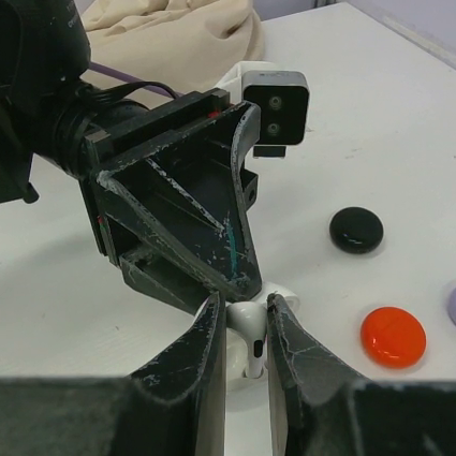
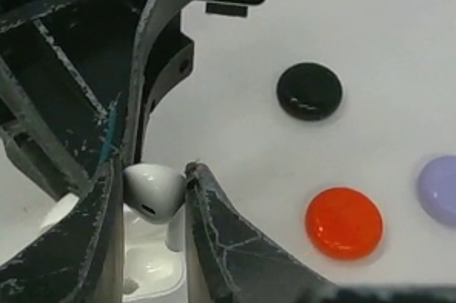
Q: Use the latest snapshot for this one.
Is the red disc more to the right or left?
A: right
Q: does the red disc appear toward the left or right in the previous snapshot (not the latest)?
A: right
